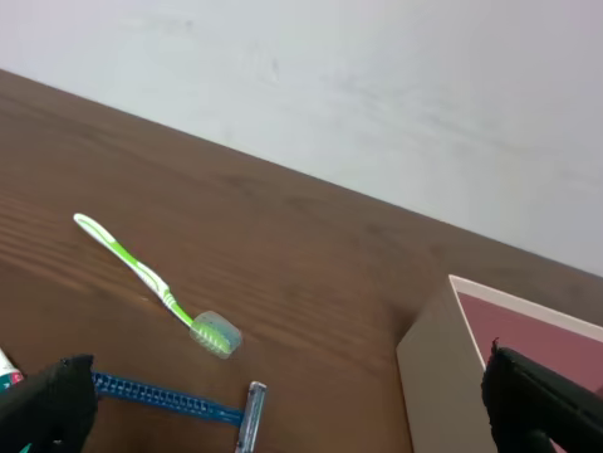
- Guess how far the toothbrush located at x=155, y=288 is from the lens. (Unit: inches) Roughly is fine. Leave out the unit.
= 12
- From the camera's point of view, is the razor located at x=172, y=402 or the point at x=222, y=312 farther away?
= point at x=222, y=312
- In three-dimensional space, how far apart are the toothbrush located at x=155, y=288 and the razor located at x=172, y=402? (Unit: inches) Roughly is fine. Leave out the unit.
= 4
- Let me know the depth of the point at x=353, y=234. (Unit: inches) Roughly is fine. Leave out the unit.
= 20
